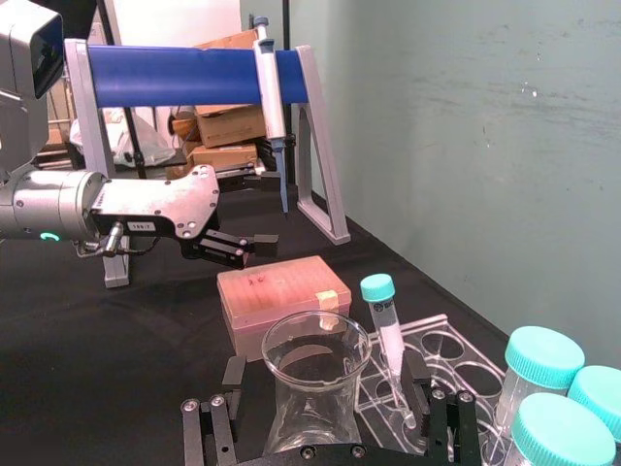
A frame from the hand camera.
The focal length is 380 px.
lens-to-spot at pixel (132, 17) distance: 227.6 centimeters
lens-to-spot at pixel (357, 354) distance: 16.0 centimeters
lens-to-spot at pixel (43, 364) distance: 35.0 centimeters
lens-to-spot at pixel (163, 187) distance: 31.4 centimeters
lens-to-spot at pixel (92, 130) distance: 42.5 centimeters
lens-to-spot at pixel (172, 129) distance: 224.7 centimeters
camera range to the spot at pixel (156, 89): 44.2 centimeters
